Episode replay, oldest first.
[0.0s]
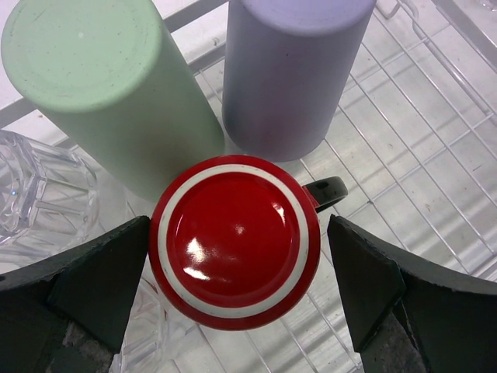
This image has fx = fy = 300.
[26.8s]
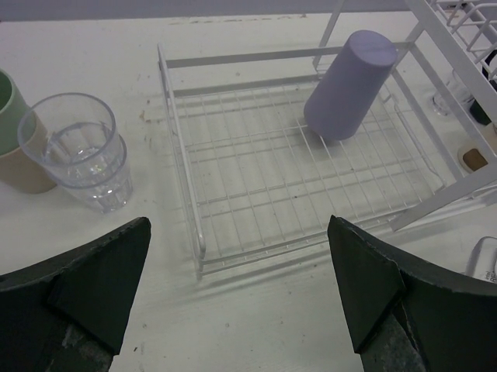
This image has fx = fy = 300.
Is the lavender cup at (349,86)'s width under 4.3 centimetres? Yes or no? no
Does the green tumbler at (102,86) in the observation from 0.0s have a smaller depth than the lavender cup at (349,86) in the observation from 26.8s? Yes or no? yes
